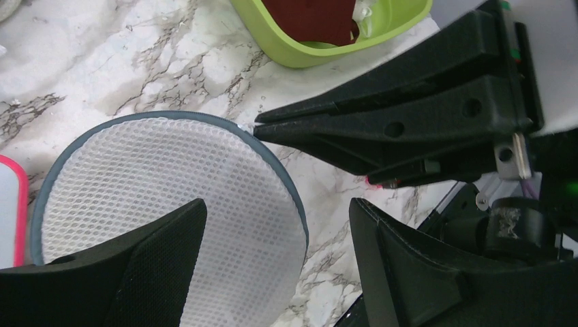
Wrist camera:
(1) Which way must the green tub located at [398, 13] move to be centred horizontally in the photo, right or left?
Solution: Left.
(2) In this image, should the gripper shift left or right to widen the gap between itself and the dark red garment located at [315, 20]?
Solution: Left.
(3) Does forward motion of 64 cm put the gripper's fingertips on the far side of the point level with the dark red garment located at [315, 20]? (Y/N)
Solution: Y.
